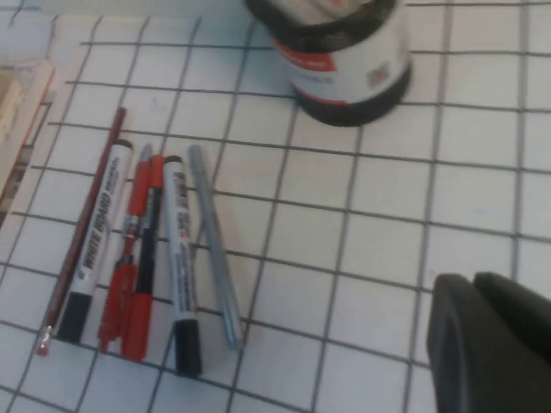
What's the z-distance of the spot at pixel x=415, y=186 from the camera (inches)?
Approx. 12.7 inches.

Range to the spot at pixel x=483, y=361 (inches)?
Approx. 3.0 inches.

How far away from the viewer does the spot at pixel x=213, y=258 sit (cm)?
Approx. 33.4 centimetres.

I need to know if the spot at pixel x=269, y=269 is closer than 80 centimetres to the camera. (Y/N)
Y.

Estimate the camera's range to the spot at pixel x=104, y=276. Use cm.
Approx. 36.0 centimetres.

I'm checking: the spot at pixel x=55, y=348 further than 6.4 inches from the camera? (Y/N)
Y.

